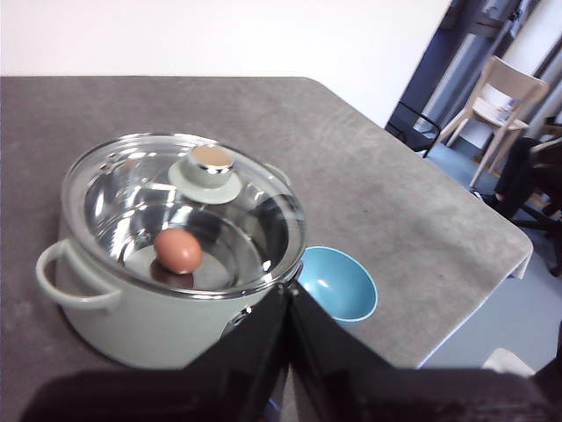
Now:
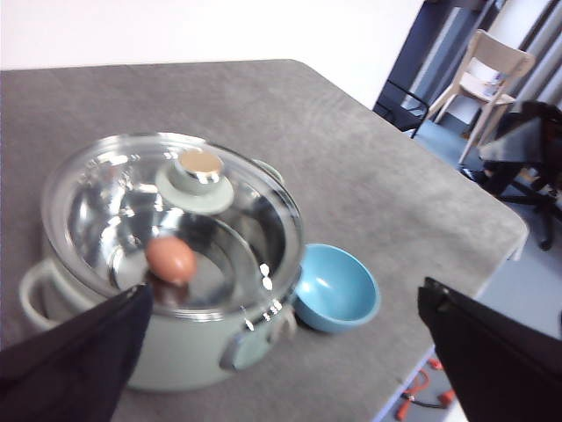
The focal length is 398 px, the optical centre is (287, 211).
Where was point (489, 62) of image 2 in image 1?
[503, 88]
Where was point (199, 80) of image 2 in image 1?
[215, 92]
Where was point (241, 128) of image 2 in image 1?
[252, 138]
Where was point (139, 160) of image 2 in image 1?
[154, 157]
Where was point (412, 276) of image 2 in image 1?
[413, 284]
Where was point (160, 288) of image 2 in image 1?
[167, 276]
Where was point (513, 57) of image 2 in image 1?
[527, 84]
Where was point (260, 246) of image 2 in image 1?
[264, 244]
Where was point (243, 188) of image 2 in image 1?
[251, 187]
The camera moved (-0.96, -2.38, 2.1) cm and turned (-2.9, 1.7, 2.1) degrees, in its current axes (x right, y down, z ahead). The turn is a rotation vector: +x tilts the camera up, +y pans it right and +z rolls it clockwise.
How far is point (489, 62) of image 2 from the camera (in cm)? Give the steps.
In image 1: (503, 88)
Lens distortion: small
Corrected for the turn = (503, 88) rotated by (2.9, -1.7, -2.1) degrees = (487, 60)
Parallax in x = 487 - 489 = -2 px, too small to triangulate
Depth ≈ 253.1 cm
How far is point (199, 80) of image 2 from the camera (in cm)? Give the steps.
In image 1: (215, 92)
Lens distortion: small
Corrected for the turn = (215, 92) rotated by (2.9, -1.7, -2.1) degrees = (197, 72)
Parallax in y = 72 - 80 = -8 px, too small to triangulate
Depth ≈ 89.9 cm
